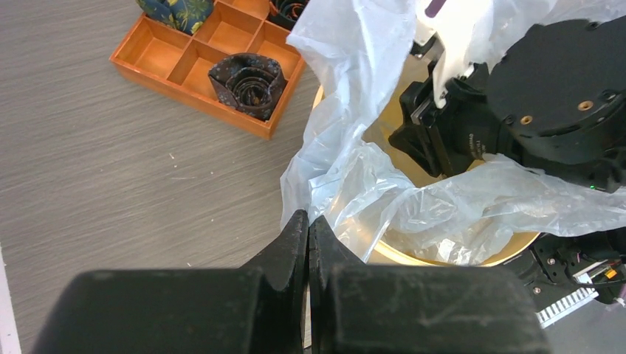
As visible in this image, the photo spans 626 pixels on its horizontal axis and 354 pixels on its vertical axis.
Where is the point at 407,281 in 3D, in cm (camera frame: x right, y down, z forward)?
(1.0, 1.1, 3.4)

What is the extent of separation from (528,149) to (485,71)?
3.97 inches

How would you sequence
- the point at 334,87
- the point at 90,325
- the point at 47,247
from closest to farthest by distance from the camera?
the point at 90,325, the point at 334,87, the point at 47,247

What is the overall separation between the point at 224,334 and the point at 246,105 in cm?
49.1

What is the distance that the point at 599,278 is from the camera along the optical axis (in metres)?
0.54

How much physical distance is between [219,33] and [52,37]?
266 mm

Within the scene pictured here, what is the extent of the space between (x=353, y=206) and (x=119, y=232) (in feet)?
1.37

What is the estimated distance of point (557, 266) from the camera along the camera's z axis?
1.698 feet

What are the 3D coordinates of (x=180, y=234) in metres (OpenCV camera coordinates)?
(-0.193, 0.082, 0.463)

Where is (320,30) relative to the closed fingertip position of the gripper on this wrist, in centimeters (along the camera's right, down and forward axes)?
(0.6, -9.3, 1.1)

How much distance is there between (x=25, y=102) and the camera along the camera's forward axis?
0.48 metres

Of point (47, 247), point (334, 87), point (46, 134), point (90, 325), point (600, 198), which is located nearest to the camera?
point (90, 325)

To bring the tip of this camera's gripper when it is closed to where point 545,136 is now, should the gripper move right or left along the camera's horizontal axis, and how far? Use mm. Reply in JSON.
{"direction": "right", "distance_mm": 112}

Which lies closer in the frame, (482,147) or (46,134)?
(482,147)

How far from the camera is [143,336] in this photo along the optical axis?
30mm

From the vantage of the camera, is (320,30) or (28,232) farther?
(28,232)

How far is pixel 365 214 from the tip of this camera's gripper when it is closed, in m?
0.04

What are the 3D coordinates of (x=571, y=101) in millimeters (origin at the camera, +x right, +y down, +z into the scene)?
(116, -35, 141)

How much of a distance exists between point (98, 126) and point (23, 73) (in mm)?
147

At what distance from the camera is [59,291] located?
424 millimetres

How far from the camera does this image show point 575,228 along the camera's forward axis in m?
0.23

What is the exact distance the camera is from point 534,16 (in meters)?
0.25

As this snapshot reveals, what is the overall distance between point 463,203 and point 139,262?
0.43m

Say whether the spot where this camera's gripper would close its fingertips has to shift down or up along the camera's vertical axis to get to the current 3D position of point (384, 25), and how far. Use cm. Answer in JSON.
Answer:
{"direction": "up", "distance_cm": 8.9}

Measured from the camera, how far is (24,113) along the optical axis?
0.48m

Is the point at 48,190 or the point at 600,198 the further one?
the point at 48,190

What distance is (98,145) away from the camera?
1.578 feet
